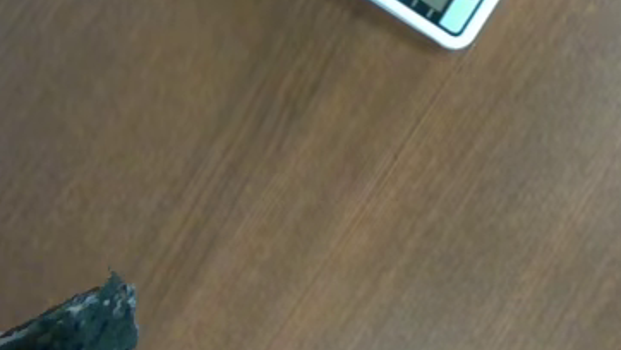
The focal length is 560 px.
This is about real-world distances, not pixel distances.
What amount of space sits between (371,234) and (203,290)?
106mm

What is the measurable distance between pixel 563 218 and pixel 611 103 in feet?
0.236

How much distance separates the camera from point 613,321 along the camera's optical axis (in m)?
0.298

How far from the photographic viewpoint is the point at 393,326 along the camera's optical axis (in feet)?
1.070

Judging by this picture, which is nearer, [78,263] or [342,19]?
[342,19]

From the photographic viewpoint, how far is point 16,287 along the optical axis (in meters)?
0.378

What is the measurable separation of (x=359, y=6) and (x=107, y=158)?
180mm

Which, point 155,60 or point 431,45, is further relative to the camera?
point 155,60

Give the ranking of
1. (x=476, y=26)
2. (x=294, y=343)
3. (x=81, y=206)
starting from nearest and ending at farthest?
(x=476, y=26) → (x=294, y=343) → (x=81, y=206)

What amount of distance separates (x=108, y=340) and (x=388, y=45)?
10.29 inches

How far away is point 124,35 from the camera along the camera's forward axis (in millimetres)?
361

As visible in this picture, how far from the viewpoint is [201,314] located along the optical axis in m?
0.352

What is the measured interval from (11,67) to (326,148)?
0.208 metres

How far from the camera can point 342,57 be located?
0.331m

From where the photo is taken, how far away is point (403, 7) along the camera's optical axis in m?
0.303

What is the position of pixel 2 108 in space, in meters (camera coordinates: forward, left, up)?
(0.380, 0.190, 0.043)

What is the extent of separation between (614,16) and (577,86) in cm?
4.7

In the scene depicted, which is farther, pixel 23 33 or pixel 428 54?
pixel 23 33

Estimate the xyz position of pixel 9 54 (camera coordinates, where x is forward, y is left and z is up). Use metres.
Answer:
(0.379, 0.187, 0.077)

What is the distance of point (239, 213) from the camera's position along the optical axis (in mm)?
346

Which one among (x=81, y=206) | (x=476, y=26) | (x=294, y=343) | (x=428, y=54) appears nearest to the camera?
(x=476, y=26)

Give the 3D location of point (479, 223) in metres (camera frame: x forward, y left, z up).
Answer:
(0.314, -0.098, -0.028)

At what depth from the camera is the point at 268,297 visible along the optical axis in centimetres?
34.3
